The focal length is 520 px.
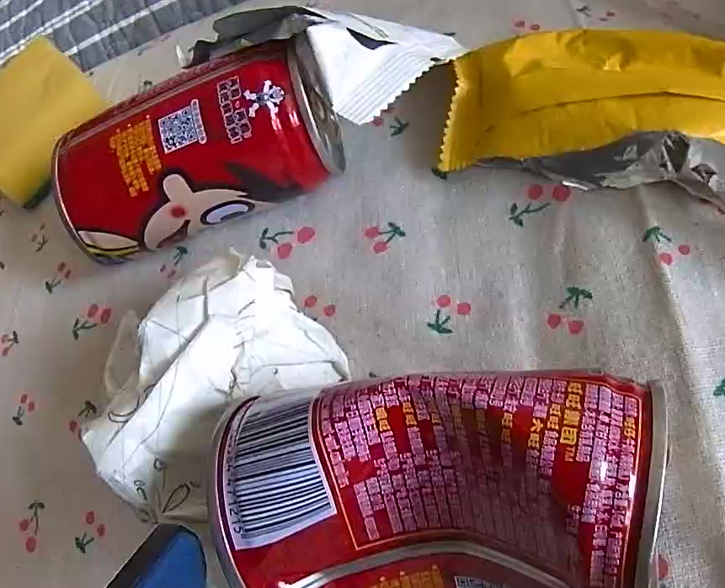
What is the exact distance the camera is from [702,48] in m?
0.156

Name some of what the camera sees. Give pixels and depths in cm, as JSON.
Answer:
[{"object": "yellow wrapper", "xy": [639, 108], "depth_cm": 15.0}, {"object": "dented red can", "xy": [436, 503], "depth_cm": 10.1}, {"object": "white wrapper", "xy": [377, 57], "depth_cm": 16.6}]

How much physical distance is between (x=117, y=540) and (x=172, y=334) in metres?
0.074

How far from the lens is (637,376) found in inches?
5.32

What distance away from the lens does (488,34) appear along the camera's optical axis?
8.17 inches

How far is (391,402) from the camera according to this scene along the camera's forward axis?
10.3cm

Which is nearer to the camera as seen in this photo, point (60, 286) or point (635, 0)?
point (635, 0)

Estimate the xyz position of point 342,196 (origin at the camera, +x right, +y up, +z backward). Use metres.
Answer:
(-0.007, 0.031, -0.194)

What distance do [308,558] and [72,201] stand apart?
0.131 metres

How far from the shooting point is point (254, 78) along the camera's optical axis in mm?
163

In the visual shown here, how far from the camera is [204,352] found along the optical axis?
0.130m

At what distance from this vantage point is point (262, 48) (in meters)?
0.165

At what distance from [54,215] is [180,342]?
15.0 cm

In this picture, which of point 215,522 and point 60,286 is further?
point 60,286

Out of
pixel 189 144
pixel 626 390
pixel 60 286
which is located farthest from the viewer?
pixel 60 286

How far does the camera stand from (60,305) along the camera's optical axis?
214mm

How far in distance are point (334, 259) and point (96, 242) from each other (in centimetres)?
7.6

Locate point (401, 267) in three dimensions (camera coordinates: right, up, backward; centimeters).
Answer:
(1.1, 0.8, -17.4)
